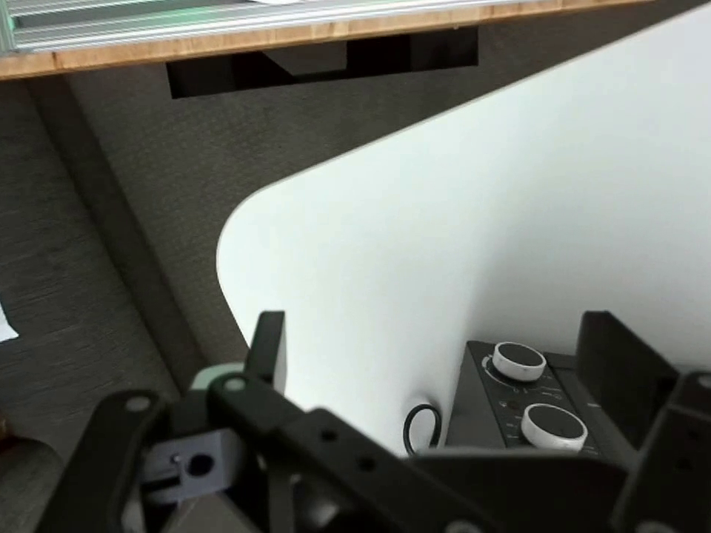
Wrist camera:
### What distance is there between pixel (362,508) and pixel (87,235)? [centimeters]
I get 96 centimeters.

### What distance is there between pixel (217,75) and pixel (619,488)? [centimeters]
I get 114 centimeters.

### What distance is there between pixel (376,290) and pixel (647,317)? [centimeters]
I get 26 centimeters.

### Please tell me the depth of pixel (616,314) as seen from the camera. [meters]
0.53 meters or so.

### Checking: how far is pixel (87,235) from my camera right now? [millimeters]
The camera is 915 millimeters from pixel (87,235).

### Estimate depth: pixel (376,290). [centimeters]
Its depth is about 53 centimeters.

